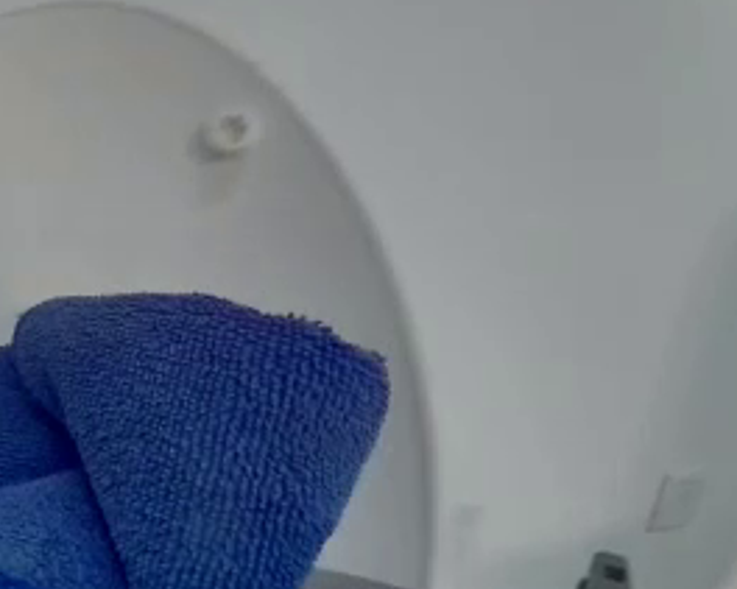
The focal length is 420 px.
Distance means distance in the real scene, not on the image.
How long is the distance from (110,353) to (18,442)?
3.3 centimetres

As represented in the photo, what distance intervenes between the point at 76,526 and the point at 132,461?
16mm

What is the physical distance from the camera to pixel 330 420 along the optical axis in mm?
81

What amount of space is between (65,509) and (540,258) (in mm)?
489

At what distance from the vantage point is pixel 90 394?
0.234ft

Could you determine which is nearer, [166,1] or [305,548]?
[305,548]

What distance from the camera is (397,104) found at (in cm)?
45.0

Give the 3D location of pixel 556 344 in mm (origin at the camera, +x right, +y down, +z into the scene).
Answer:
(204, 49, 482)

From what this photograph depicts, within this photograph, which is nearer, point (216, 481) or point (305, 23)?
point (216, 481)

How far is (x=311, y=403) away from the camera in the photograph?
3.15 inches

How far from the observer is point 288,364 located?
0.080 m

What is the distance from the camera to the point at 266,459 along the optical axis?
0.236 feet

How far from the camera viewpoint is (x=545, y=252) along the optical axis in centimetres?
48.1

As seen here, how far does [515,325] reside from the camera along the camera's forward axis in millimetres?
468

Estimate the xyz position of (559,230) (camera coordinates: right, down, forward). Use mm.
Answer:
(207, -69, 487)

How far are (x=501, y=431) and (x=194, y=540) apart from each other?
444 millimetres

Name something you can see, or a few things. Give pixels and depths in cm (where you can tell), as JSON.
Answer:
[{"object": "cloth", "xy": [132, 484], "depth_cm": 6.2}, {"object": "lid", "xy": [90, 205]}]
